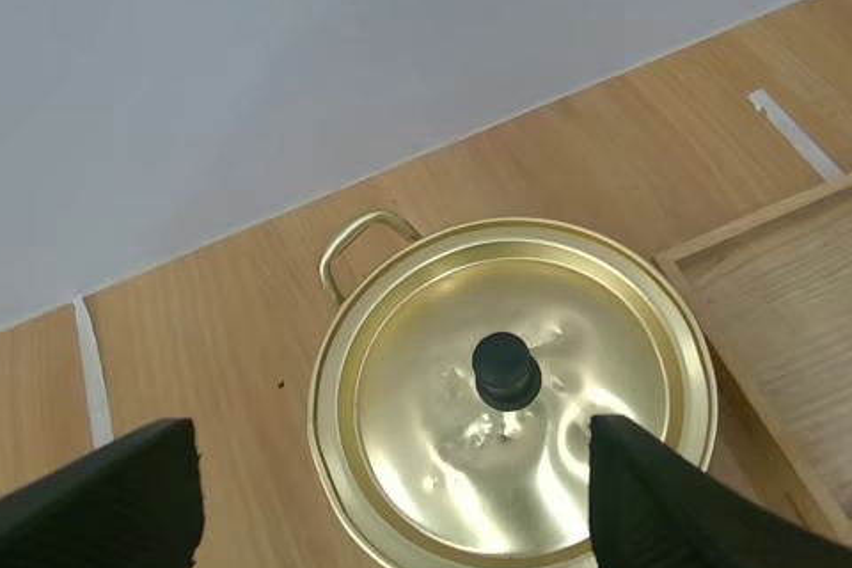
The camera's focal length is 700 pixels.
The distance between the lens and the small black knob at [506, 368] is 26.4 centimeters.
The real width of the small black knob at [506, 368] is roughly 2.6 centimeters.
